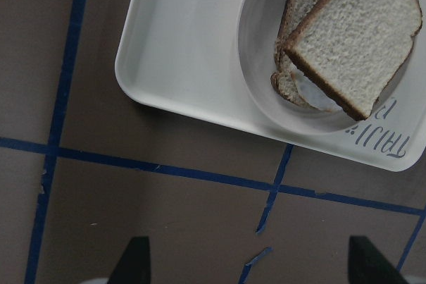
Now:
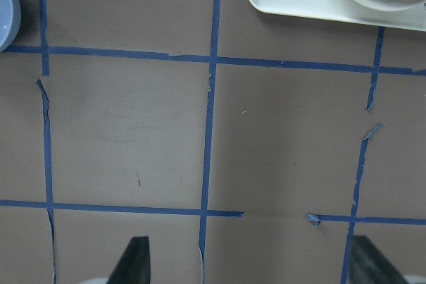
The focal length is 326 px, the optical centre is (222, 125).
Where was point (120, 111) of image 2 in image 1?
hidden
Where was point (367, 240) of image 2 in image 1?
on the gripper
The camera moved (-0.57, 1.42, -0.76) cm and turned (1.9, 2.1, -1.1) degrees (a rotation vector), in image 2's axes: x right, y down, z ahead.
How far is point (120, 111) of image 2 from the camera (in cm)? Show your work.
In image 1: hidden, so can't triangulate
Estimated depth ≈ 48.4 cm
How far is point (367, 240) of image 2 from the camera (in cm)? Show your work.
In image 1: it moves with the camera, so can't triangulate
Estimated depth ≈ 14.0 cm
